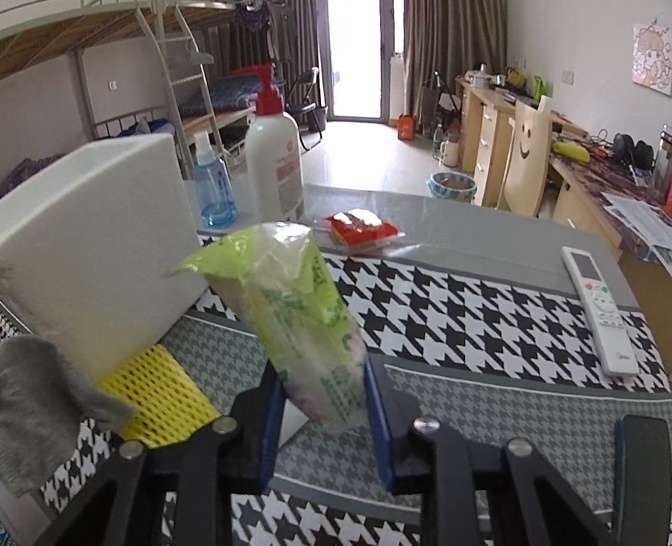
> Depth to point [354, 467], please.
7.0 inches
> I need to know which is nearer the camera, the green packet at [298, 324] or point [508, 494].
Point [508, 494]
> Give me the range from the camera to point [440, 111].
106.0 inches
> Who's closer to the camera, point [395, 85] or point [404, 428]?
Point [404, 428]
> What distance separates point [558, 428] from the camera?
7.1 inches
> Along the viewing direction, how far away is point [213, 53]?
121.5 inches
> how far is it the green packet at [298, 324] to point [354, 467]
5.5 inches
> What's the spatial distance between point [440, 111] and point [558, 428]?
123.7 inches
